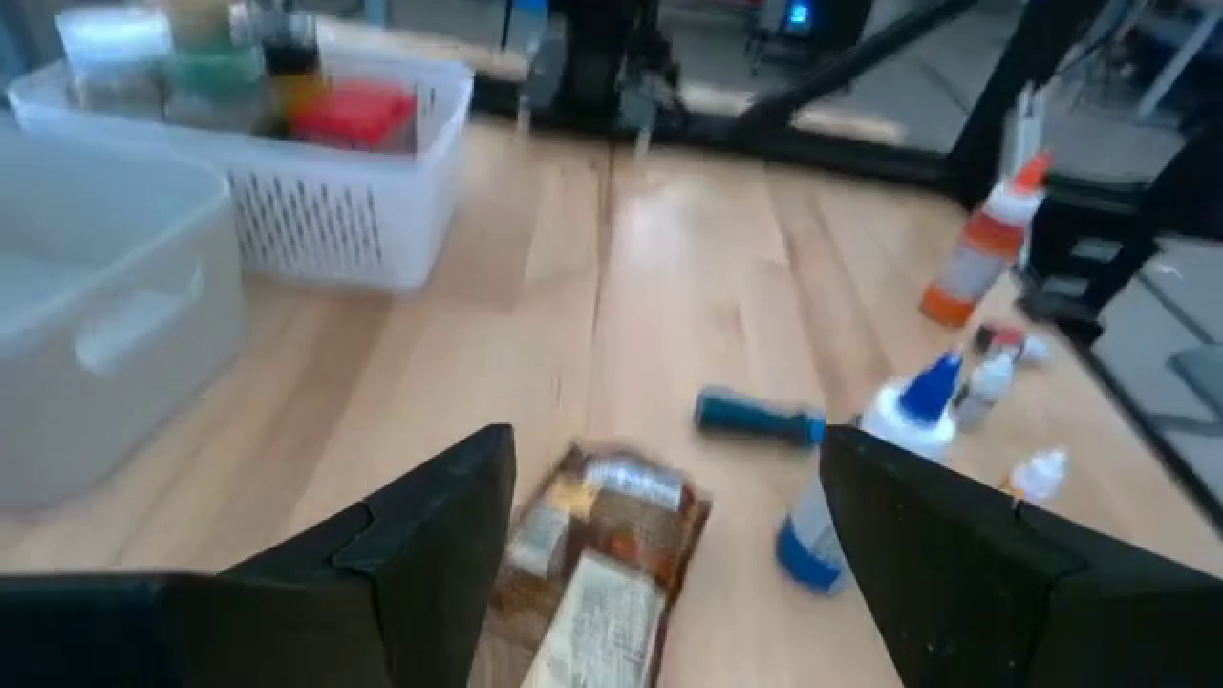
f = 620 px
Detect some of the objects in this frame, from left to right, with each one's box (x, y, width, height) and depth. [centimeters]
- white plastic basket: [0, 130, 243, 378]; 21.9 cm
- white plastic basket: [10, 50, 464, 242]; 30.7 cm
- red lid container: [290, 82, 127, 69]; 32.5 cm
- brown snack bag: [470, 445, 241, 243]; 23.1 cm
- dark teal cylinder: [694, 388, 130, 59]; 30.7 cm
- white glue bottle: [860, 352, 101, 110]; 20.5 cm
- orange glue bottle: [919, 153, 132, 174]; 38.5 cm
- small white bottle: [952, 348, 65, 82]; 33.3 cm
- small white bottle: [1001, 449, 67, 56]; 27.8 cm

